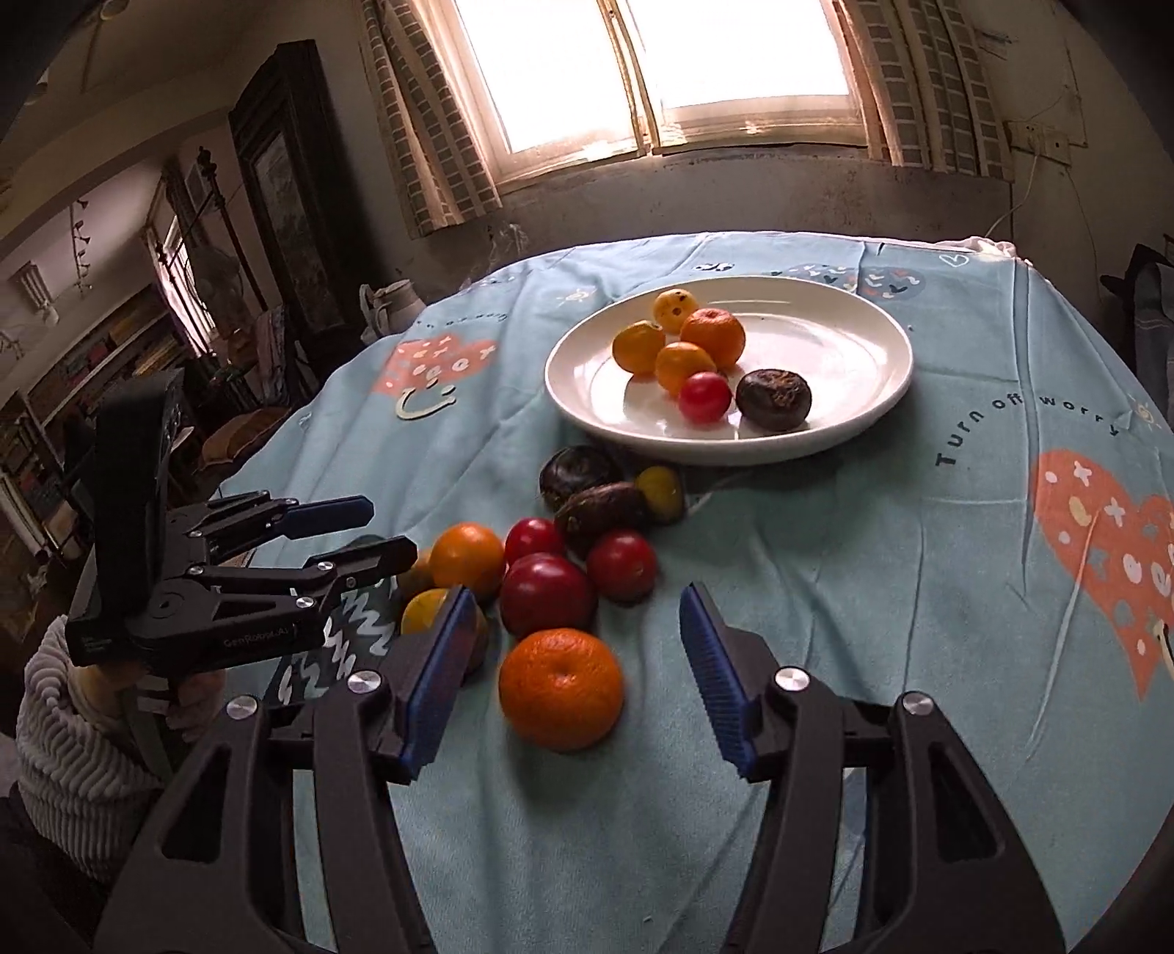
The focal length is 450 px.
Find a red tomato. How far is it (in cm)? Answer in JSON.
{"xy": [704, 396], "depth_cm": 24.4}
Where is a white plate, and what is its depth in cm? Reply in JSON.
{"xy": [866, 381], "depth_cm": 23.9}
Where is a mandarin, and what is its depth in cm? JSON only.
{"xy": [561, 689], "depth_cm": 13.6}
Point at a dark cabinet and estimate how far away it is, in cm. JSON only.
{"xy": [293, 191], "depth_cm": 117.0}
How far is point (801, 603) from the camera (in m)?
0.16
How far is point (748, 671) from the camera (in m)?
0.08
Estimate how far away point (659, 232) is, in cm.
105.0
